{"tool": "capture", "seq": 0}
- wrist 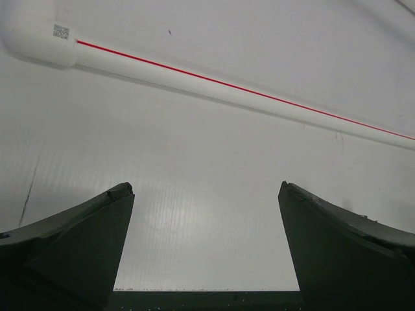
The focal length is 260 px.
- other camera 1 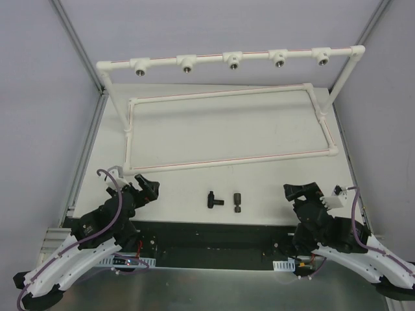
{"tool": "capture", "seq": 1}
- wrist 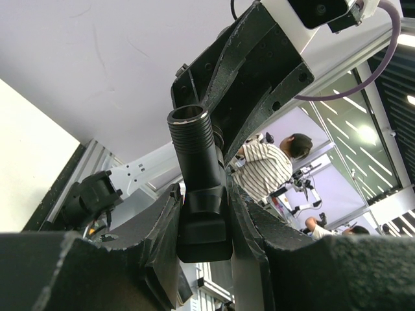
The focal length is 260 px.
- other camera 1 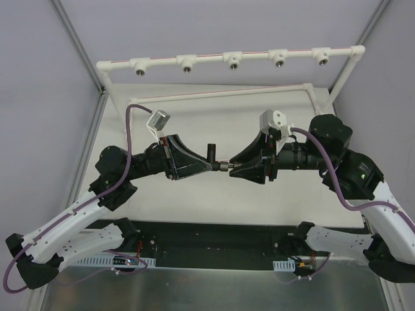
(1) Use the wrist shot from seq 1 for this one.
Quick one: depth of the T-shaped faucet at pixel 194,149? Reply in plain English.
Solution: 12.9 centimetres.
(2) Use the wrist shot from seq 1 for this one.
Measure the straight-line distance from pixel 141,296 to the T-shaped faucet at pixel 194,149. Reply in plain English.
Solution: Looks like 7.8 centimetres.
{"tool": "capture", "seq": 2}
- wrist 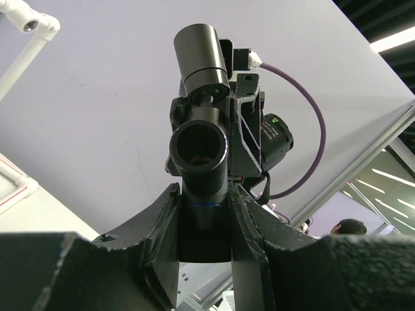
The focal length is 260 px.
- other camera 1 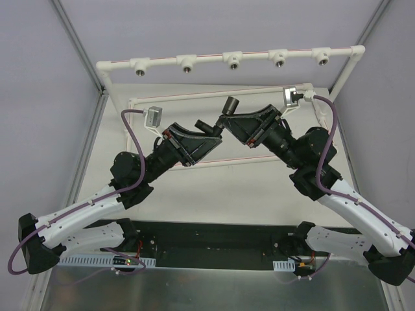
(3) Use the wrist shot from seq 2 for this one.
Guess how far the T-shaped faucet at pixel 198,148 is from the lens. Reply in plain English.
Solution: About 12.0 centimetres from the camera.
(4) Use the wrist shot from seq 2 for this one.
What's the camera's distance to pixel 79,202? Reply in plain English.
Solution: Close to 76.6 centimetres.
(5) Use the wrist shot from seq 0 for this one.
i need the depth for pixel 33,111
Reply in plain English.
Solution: It's roughly 21.2 centimetres from the lens.
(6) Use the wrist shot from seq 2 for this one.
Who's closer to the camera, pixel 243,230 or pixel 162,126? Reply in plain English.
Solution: Pixel 243,230 is the nearer one.
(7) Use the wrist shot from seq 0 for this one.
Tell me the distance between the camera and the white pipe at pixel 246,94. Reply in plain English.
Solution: Its depth is about 30.3 centimetres.
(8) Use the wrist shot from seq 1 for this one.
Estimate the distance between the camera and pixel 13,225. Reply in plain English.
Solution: It's 46.5 centimetres away.
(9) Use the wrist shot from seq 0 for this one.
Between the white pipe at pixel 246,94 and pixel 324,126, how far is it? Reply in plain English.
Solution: Roughly 16.7 centimetres.
